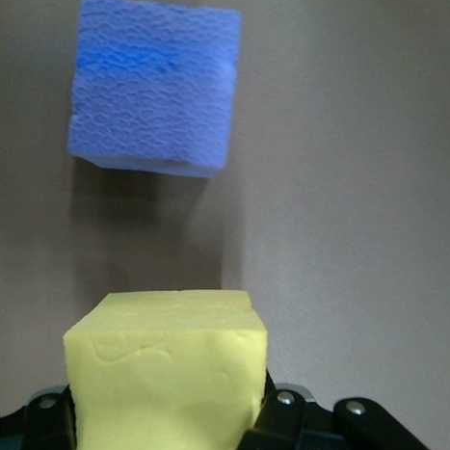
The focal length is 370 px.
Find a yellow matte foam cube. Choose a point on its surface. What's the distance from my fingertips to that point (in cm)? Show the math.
Where the fingertips would meet: at (176, 361), depth ≈ 16.4 cm
Yellow matte foam cube: at (166, 366), depth ≈ 10.9 cm
Forward = object depth - fingertip depth = 10.9 - 16.4 = -5.5 cm
Right of the fingertips ≈ 0.0 cm
Down from the fingertips ≈ -1.8 cm
Straight-line distance = sqrt(forward^2 + right^2 + down^2) = sqrt((-5.5)^2 + 0.0^2 + (-1.8)^2) = 5.8 cm
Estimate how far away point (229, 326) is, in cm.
11.3
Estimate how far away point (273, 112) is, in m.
0.199
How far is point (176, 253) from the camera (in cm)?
20.2
